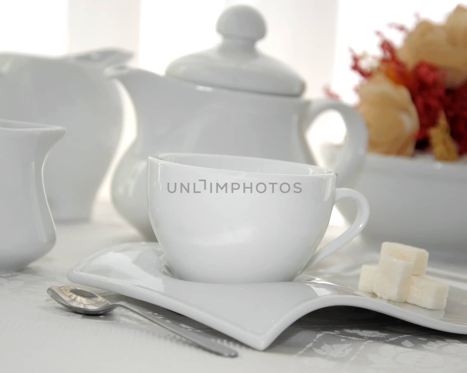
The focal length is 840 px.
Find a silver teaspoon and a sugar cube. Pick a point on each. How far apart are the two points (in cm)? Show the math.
Silver teaspoon: pixel (104, 307), depth ≈ 37.5 cm
Sugar cube: pixel (407, 255), depth ≈ 41.7 cm
Offset across the image ≈ 14.5 cm
Depth offset = 41.7 - 37.5 = 4.2 cm
Distance = √(offset across the image² + depth offset²) = √(14.5² + 4.2²) = 15.1 cm
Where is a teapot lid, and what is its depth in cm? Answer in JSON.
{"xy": [238, 59], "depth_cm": 52.4}
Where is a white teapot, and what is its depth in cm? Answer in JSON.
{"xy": [224, 112], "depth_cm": 50.9}
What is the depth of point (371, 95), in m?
0.576
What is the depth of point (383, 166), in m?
0.556
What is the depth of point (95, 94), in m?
0.587
